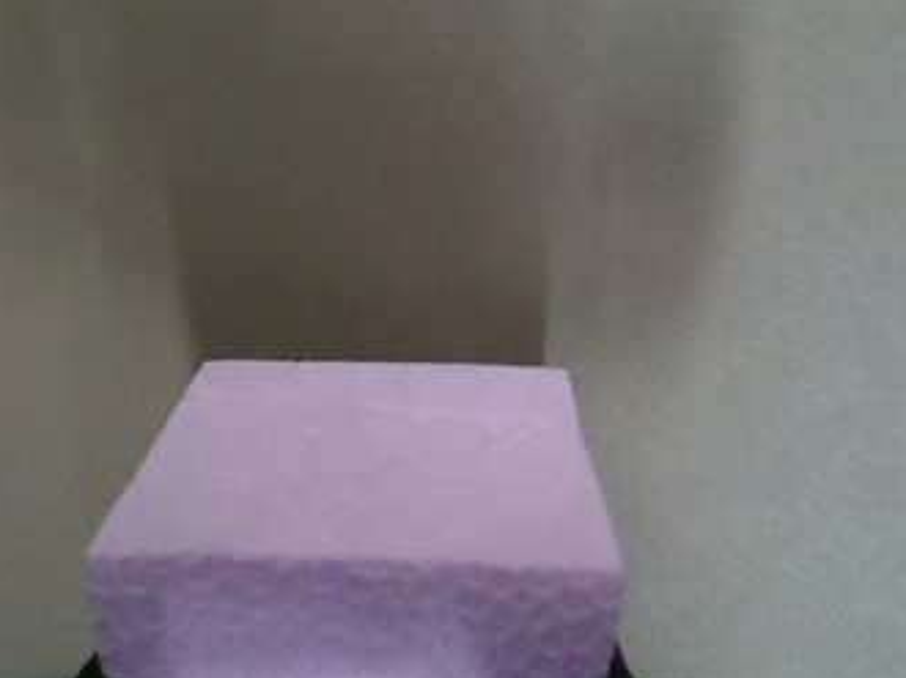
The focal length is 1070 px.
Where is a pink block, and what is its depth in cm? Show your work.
Pixel: (355, 566)
Endpoints: (100, 636), (613, 636)
Span in the image = 613 - 100 = 513 px
Actual span: about 5.7 cm
Depth = focal length * actual span / span in the image = 1070 * 5.7 / 513 = 11.9 cm
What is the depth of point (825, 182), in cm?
17.8
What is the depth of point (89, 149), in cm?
19.9
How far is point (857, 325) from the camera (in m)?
0.183
